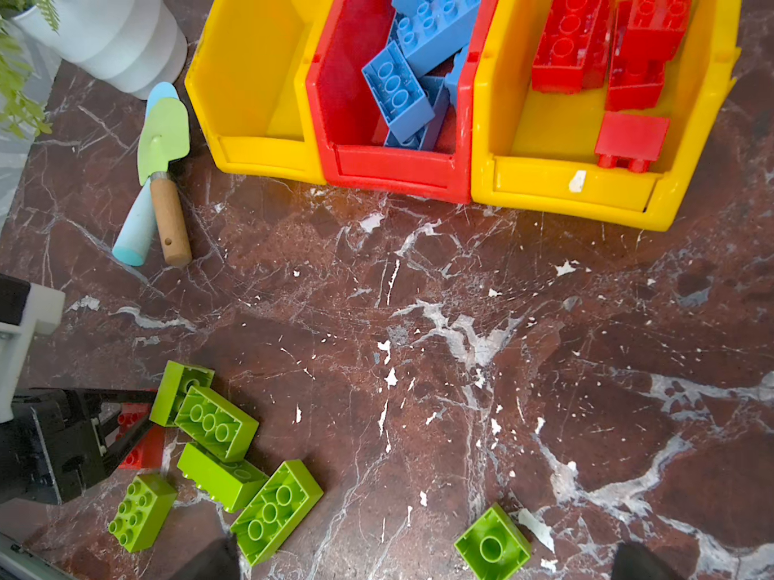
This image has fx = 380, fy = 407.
- Should the camera pan right to bring the yellow bin @ (533,132) to the centre of the shot?
= yes
- Explaining to a person looking back at the camera: is the small green brick @ (282,503) on their left or right relative to the small green lego @ (135,526)?
= left
- After a pan to centre the small green lego @ (135,526) that goes twice as far as needed, on which side of centre does the small green lego @ (135,526) end up, left or right?
= right
- Which word, left or right, makes 'the small green brick @ (282,503) is not to the ___ of the gripper' false from the camera's view?
= left
